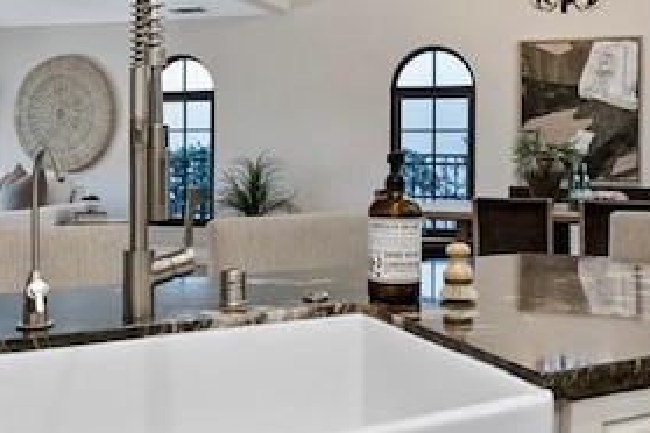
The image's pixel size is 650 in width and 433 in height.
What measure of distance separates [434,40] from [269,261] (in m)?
4.32

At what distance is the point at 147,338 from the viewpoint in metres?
1.27

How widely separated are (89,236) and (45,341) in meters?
0.82

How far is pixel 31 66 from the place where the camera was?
7.37 m

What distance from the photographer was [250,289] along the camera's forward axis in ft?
5.25

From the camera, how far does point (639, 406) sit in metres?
1.17

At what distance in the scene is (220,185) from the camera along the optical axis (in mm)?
6736

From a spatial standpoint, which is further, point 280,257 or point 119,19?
point 119,19

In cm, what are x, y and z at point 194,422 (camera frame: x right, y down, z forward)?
(-21, 32, 129)

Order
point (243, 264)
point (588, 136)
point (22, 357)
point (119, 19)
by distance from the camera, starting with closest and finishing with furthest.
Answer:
point (22, 357)
point (243, 264)
point (588, 136)
point (119, 19)

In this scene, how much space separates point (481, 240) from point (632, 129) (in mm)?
1871

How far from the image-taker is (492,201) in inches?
174

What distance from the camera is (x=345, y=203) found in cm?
638

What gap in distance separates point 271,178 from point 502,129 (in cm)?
193

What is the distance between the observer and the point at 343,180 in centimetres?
638

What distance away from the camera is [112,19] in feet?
22.5

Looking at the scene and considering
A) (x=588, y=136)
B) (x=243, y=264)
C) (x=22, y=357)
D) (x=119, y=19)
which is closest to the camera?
(x=22, y=357)

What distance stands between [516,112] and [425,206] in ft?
3.37

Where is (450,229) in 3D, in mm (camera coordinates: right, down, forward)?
(915, 77, 5784)

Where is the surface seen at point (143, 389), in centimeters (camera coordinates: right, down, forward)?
(-28, 27, 126)

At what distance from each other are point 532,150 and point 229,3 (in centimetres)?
258

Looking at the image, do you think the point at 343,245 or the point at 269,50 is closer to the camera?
the point at 343,245

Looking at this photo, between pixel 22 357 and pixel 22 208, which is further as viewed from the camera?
pixel 22 208
